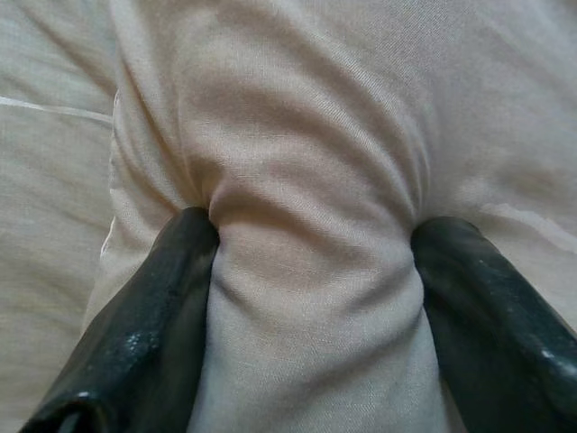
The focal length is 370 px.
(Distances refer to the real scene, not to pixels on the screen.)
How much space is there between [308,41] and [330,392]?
0.07m

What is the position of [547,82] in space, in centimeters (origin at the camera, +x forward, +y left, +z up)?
(9.9, -7.2, 3.7)

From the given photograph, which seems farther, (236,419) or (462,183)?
(462,183)

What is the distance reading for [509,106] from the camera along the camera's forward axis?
95 millimetres

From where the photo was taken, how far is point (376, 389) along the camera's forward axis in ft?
0.22

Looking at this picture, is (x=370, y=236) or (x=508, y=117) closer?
(x=370, y=236)

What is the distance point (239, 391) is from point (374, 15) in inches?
3.04

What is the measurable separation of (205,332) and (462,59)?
8.5 cm

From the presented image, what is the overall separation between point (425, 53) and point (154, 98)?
67 millimetres

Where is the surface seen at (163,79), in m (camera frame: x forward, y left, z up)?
(0.092, 0.032, 0.035)

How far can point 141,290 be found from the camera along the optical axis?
2.49 inches

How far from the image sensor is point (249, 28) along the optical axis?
0.07 m

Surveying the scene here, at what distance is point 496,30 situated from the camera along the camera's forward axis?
0.09m

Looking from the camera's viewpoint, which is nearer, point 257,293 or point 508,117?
point 257,293

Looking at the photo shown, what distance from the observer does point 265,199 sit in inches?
2.84

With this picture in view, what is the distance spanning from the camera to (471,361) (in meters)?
0.07

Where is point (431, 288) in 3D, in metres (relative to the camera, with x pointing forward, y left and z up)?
(0.079, -0.031, -0.016)

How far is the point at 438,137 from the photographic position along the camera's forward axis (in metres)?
0.08

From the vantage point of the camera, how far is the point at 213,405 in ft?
0.22

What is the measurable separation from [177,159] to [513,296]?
0.08 metres

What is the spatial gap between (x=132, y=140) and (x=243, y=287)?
59 mm
